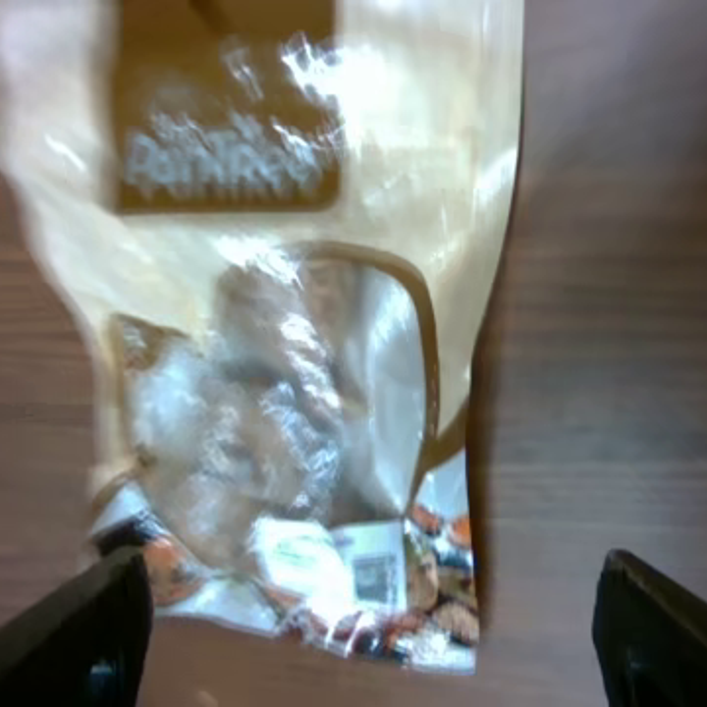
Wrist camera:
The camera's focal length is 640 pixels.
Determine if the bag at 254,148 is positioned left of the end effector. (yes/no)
yes

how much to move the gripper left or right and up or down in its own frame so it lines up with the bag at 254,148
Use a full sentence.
In the end effector's frame, pointing the fingers straight at the bag at 254,148 calls for a shift of 31 millimeters to the left and 50 millimeters up.

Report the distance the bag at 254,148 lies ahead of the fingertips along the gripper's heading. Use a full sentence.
The gripper's remaining advance to be level with the bag at 254,148 is 102 millimeters.

